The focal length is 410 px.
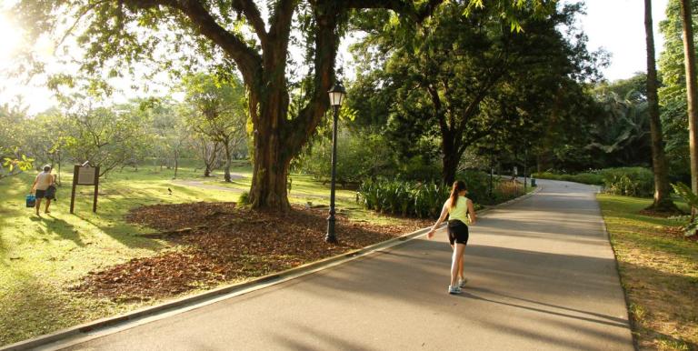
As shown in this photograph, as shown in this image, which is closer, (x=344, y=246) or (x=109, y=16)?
(x=344, y=246)

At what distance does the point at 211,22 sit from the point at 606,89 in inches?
2365

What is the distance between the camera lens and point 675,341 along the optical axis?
433cm

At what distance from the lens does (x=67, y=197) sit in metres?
16.5

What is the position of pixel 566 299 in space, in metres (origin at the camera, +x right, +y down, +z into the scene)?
(3.01, 1.72, 5.73)

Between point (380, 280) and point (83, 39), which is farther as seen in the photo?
point (83, 39)

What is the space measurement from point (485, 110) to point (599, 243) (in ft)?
43.2

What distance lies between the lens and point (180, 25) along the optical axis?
1509 centimetres

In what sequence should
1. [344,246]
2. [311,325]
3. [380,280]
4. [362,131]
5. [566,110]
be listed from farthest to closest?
1. [362,131]
2. [566,110]
3. [344,246]
4. [380,280]
5. [311,325]

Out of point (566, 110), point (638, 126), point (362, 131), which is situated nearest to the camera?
point (566, 110)

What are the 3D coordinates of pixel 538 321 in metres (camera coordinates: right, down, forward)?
(2.25, 1.73, 4.91)

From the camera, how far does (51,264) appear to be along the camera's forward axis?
22.2 feet

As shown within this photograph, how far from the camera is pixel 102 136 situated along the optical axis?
68.0 ft

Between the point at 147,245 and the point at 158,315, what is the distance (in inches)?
157

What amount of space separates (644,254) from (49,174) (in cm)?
1567

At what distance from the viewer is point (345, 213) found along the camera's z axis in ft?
50.6

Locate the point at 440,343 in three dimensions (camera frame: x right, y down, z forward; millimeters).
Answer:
(939, 1724, 4262)

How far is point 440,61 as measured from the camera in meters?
18.9

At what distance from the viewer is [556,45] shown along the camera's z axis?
16.9 m

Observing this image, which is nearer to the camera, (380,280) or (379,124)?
(380,280)

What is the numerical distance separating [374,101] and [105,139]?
1370 cm

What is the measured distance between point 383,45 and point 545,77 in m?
7.60

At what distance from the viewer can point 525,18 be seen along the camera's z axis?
16.2 meters
